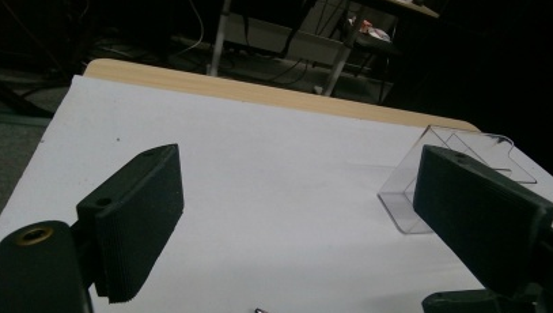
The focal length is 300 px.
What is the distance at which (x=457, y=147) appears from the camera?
0.312 meters

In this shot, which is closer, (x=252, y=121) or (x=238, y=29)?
(x=252, y=121)

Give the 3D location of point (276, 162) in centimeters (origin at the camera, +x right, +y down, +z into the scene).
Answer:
(0.0, 0.7, 33.7)

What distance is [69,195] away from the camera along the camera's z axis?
228 mm

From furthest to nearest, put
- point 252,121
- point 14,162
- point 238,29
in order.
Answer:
1. point 238,29
2. point 14,162
3. point 252,121

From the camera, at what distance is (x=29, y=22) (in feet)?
3.716

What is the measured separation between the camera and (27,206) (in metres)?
0.212

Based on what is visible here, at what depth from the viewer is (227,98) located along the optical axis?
17.44 inches

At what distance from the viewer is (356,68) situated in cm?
241.4

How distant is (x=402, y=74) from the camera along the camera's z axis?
1437 mm

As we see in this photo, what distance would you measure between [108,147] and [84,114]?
0.177ft

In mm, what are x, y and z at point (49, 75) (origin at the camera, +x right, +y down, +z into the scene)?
(-991, -353, 1291)

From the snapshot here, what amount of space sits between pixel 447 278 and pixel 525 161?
0.449m

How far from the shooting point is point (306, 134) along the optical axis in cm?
40.2

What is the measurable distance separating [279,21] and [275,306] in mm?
1604

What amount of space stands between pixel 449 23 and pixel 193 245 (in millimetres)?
1363

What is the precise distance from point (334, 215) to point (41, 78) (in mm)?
1526

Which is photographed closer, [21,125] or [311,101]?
[311,101]

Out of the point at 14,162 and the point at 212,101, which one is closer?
the point at 212,101

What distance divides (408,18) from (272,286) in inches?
48.77

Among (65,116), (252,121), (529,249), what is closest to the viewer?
(529,249)

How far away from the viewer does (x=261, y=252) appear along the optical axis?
0.242 meters

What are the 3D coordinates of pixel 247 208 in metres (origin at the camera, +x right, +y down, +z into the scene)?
(-0.026, 0.048, 0.273)
